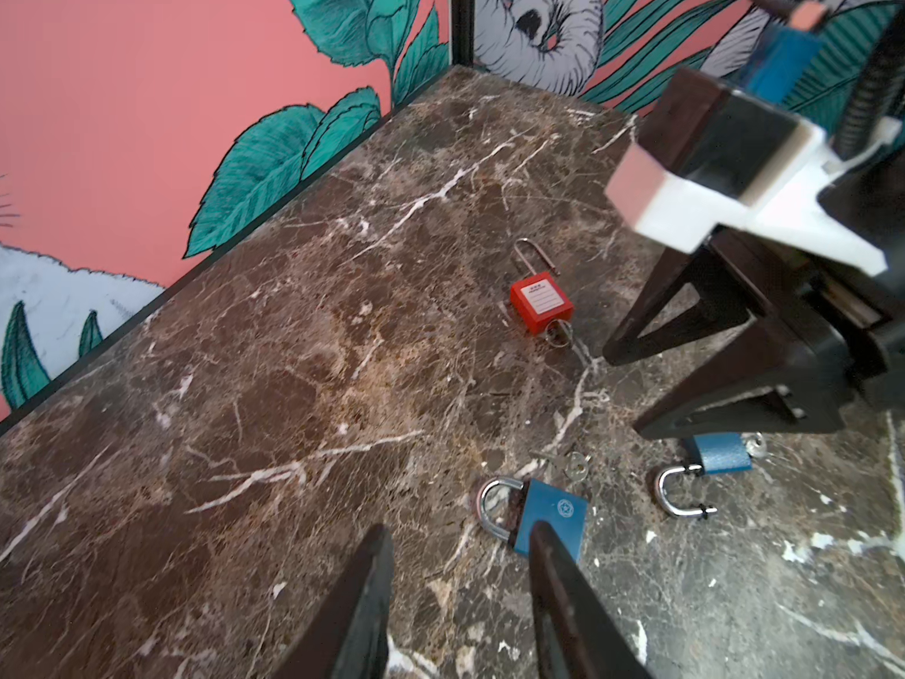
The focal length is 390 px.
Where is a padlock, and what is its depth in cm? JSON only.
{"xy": [551, 504], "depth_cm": 25.6}
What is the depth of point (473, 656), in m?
0.226
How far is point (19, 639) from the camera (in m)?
0.232
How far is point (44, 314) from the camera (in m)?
0.332
